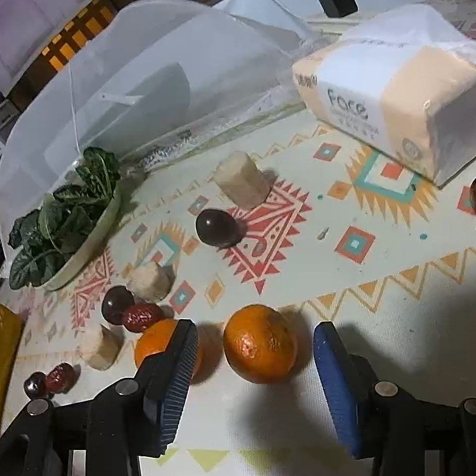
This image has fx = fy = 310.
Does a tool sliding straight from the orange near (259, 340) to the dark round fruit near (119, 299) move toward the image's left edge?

yes

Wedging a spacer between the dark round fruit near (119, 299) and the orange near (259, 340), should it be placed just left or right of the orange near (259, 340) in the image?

left

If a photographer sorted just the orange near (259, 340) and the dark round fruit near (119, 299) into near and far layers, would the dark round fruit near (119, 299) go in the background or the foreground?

the background

